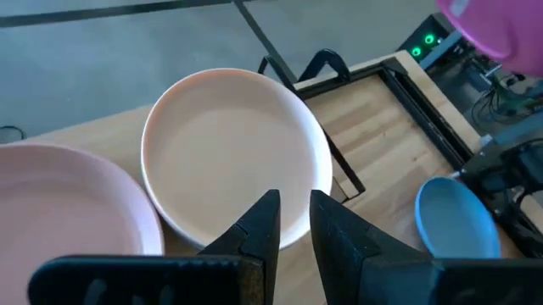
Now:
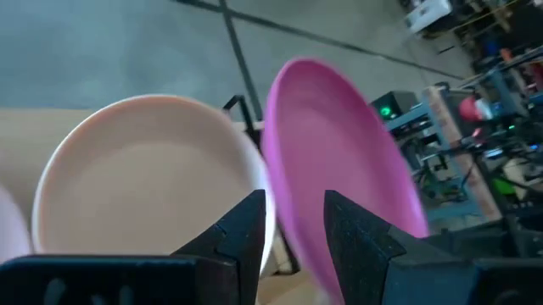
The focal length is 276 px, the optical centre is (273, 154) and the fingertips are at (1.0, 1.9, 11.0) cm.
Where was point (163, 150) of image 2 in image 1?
[220, 116]
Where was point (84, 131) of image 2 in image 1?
[158, 114]
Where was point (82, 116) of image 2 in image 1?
[150, 106]
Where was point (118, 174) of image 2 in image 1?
[192, 143]
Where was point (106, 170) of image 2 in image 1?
[182, 143]
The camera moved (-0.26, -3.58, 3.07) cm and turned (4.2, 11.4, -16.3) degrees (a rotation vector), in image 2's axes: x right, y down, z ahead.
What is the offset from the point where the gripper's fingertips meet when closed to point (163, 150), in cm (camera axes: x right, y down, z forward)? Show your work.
In image 1: (220, 116)
Lens distortion: small
With the camera's turn undone = (220, 116) rotated by (-4.2, -11.4, 16.3) degrees = (172, 113)
Shift in y = 113 - 150 = -37 px
Pixels from centre = 113 - 154 = -41 px
Depth = (focal length · move down - pixels from centre · move ahead) / shift = (276 · (-3.58) - (-41) · 3.07) / (-37) = (-988.08 - (-125.87)) / (-37) = -862.21 / (-37) = 23.3 cm
Right of the camera = (x - centre x) · depth / focal length = (163 - 273) · 23.3 / 276 = -9.3 cm
Down from the camera = (y - centre y) · depth / focal length = (150 - 154) · 23.3 / 276 = -0.3 cm
Offset = (right, down, depth) - fingertips = (-9.3, -0.3, 23.3) - (1.0, 1.9, 11.0) = (-10.3, -2.2, 12.3) cm
Between the fingers? no
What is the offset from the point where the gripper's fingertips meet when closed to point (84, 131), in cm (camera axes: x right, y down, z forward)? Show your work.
In image 1: (158, 114)
Lens distortion: small
With the camera's turn undone = (158, 114) rotated by (-4.2, -11.4, 16.3) degrees = (105, 89)
Shift in y = 89 - 131 = -42 px
Pixels from centre = 89 - 154 = -65 px
Depth = (focal length · move down - pixels from centre · move ahead) / shift = (276 · (-3.58) - (-65) · 3.07) / (-42) = (-988.08 - (-199.55)) / (-42) = -788.53 / (-42) = 18.8 cm
Right of the camera = (x - centre x) · depth / focal length = (84 - 273) · 18.8 / 276 = -12.9 cm
Down from the camera = (y - centre y) · depth / focal length = (131 - 154) · 18.8 / 276 = -1.6 cm
Offset = (right, down, depth) - fingertips = (-12.9, -1.6, 18.8) - (1.0, 1.9, 11.0) = (-13.9, -3.5, 7.8) cm
Between the fingers? no
